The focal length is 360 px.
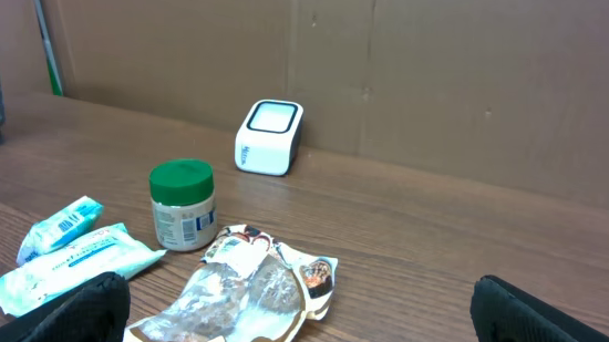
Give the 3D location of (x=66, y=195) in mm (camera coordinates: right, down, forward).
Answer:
(-325, 33, 487)

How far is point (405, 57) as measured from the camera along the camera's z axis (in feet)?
1.821

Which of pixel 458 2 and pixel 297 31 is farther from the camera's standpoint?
pixel 297 31

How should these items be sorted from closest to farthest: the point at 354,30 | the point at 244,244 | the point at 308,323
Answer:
the point at 308,323 → the point at 244,244 → the point at 354,30

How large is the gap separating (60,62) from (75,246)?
78.8cm

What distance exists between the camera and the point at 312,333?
309mm

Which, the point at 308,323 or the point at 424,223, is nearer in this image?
the point at 308,323

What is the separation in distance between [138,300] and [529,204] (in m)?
0.522

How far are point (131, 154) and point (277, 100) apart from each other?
0.277 meters

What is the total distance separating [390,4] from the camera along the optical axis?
1.755 ft

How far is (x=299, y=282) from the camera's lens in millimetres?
325

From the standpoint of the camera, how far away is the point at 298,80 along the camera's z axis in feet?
2.118

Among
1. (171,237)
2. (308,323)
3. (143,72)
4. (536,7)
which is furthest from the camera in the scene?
(143,72)

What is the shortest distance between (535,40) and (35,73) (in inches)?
45.00

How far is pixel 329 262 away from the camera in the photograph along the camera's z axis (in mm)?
335

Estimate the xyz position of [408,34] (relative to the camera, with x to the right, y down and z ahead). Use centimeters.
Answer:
(15.8, -20.8, 54.1)

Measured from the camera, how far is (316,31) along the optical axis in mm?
598

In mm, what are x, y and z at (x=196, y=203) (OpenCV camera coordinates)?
(-111, 33, 369)

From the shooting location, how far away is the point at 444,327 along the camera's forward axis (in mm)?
321

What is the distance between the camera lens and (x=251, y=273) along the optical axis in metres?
0.326

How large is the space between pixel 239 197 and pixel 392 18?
1.159 ft

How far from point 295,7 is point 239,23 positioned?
0.117 meters

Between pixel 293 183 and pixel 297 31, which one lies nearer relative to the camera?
pixel 293 183
